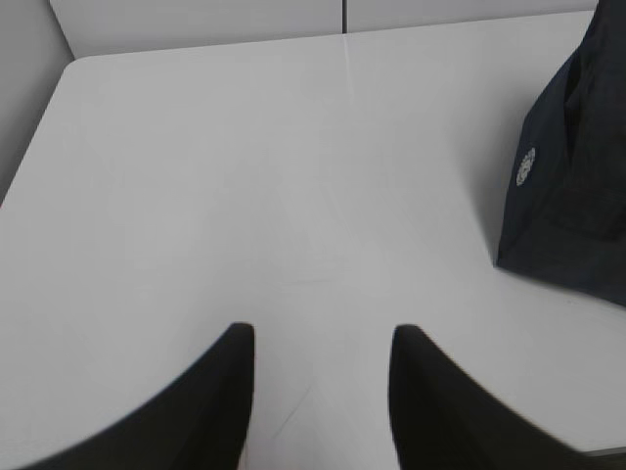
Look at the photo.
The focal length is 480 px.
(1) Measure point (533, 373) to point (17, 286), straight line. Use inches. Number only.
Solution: 17
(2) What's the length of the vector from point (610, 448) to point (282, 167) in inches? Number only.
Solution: 14
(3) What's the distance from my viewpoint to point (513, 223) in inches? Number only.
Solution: 15
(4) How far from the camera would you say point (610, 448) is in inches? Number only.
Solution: 12
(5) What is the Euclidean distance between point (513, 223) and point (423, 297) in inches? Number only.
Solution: 4
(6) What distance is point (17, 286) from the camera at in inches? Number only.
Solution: 17
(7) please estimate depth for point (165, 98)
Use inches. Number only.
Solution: 24
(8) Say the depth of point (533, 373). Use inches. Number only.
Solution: 14
